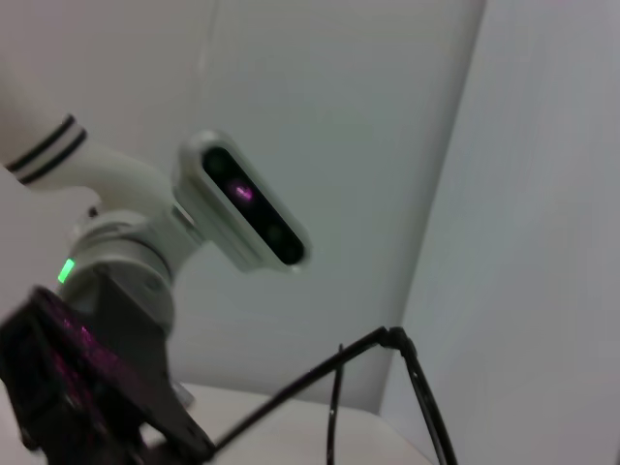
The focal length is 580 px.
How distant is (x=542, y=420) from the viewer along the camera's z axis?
0.610 meters

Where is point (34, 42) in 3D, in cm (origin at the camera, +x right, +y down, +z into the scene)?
(-31.1, -21.2, 65.3)

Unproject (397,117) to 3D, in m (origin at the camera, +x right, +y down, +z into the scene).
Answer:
(0.113, -0.162, 0.816)

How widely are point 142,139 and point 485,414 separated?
1.702ft

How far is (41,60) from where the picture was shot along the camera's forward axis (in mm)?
661

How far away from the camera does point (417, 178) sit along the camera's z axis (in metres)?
0.838

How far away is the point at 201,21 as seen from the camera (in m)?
0.698

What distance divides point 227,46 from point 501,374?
0.502m

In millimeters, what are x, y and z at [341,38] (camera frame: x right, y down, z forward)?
(33, -256, 771)

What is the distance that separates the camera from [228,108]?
28.99 inches

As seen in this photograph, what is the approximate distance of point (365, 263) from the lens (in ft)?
2.760

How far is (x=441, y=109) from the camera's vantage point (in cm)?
84.4

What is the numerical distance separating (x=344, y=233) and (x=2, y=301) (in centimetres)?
43.3

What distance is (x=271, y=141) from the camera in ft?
2.503

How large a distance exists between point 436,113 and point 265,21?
27.4 cm

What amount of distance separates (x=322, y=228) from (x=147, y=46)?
0.318 meters

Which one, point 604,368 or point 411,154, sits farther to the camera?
point 411,154

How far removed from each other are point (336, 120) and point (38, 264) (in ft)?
1.342

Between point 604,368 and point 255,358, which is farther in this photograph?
point 255,358

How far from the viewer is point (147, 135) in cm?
71.5
